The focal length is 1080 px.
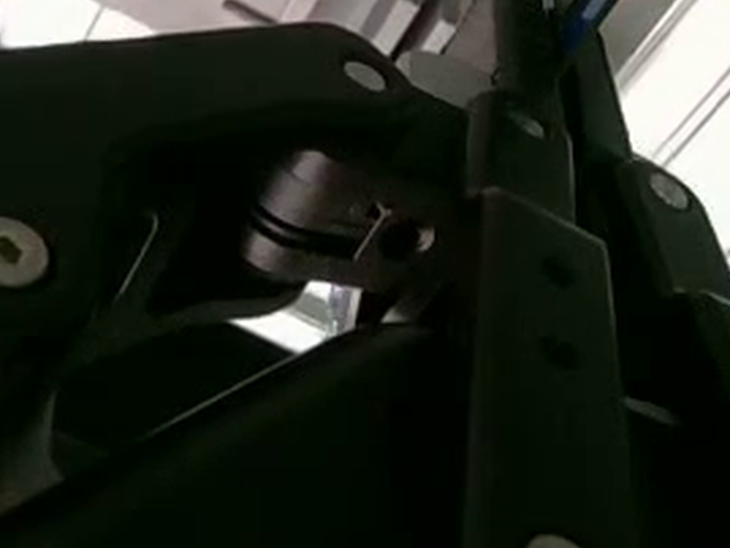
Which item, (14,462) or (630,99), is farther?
(630,99)

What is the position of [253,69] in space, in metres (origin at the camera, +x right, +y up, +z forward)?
(-0.011, 0.021, 0.107)

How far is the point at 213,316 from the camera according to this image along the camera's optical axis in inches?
4.31

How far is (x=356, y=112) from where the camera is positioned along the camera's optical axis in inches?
4.29

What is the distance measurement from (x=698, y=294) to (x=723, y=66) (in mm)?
169

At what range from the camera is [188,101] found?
9.9cm

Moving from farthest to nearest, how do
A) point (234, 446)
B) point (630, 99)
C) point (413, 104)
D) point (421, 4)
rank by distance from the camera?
point (630, 99)
point (421, 4)
point (413, 104)
point (234, 446)

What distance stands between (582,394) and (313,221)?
3.9 cm

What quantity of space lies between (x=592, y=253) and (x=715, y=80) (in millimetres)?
175

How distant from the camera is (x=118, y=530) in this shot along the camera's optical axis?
67 mm

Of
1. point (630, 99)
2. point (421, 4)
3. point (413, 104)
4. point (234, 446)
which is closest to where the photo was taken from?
point (234, 446)

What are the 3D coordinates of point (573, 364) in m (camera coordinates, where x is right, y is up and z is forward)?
(0.017, -0.007, 0.087)

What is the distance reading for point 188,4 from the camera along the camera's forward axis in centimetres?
25.1

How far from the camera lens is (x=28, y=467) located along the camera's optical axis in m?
0.077

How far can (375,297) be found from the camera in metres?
0.113

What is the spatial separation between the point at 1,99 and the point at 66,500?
36 millimetres

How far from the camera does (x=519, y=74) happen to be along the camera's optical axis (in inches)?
5.29

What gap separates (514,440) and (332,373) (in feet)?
0.052

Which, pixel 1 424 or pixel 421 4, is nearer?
pixel 1 424

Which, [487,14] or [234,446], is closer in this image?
[234,446]

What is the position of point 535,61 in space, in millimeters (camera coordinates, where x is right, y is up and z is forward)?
(23, 28, 140)

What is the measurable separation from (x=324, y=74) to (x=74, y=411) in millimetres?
42

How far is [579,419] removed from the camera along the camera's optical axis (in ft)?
0.267
